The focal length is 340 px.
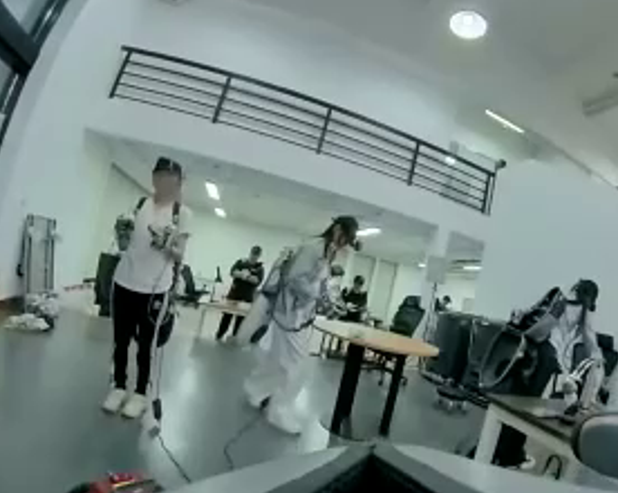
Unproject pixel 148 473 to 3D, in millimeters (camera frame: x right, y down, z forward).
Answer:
(-789, 1035, 1347)

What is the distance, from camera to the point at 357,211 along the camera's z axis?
536.1 cm

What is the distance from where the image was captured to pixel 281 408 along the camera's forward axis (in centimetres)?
222.2

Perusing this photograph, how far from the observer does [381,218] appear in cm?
538.7

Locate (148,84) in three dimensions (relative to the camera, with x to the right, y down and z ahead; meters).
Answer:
(-2.283, -2.285, 4.491)

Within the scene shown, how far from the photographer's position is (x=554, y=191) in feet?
12.781

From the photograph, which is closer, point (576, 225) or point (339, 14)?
point (576, 225)

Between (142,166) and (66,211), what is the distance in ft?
5.924

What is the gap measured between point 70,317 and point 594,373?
4867mm

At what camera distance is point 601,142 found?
5.843m

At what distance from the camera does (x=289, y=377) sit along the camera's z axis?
2.305m

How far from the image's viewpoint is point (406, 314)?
165.74 inches

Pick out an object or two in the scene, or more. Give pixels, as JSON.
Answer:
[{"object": "vacuum cleaner", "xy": [119, 491]}]

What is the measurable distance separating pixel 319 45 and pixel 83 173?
3916mm

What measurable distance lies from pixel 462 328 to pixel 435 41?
4811mm

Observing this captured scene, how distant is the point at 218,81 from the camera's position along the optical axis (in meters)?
4.656

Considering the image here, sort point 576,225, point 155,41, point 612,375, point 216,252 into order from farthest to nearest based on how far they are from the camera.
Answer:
point 216,252, point 155,41, point 576,225, point 612,375

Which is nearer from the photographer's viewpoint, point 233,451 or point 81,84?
point 233,451
